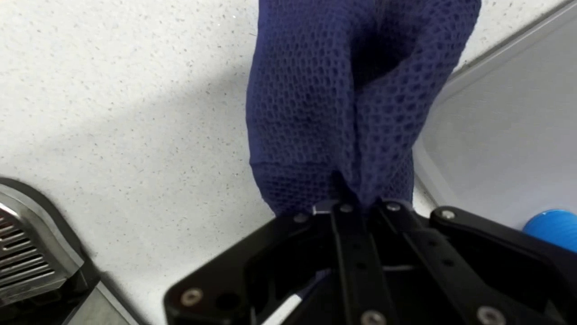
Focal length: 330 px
- How far are point (x=496, y=214) and point (x=435, y=117) from each other in mm? Just the number.
= 147
- Estimate the distance from the camera to point (x=509, y=35). Answer in mm. Just the number.
= 280
- Depth estimate for point (x=103, y=212), please. Answer in mm. Just the number.
= 372
